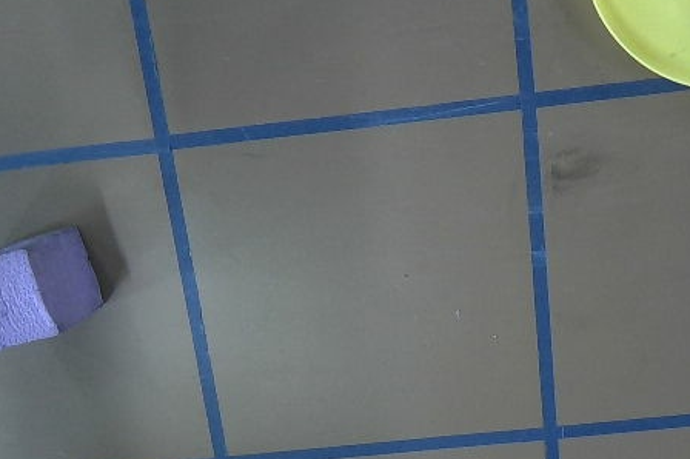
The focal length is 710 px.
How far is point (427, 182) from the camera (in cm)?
48.1
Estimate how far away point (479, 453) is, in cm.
53.0
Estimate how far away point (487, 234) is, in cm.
48.9
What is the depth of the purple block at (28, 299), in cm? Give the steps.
True span ≈ 6.1 cm
Edge pixels: (9, 245), (43, 338)
Apparent span = √((43 - 9)² + (338 - 245)²) = 99 px
Depth = focal length · true span / apparent span = 710 · 6.1 / 99 = 43.7 cm
